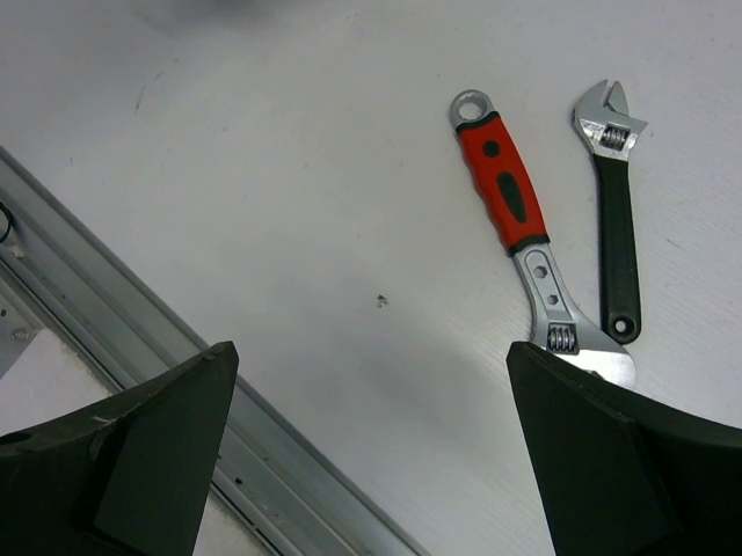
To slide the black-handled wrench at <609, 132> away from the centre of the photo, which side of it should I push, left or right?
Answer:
left
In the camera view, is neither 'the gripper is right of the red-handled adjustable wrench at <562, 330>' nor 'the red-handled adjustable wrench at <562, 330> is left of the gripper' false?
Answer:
no
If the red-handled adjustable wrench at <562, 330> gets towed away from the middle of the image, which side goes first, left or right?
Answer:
right
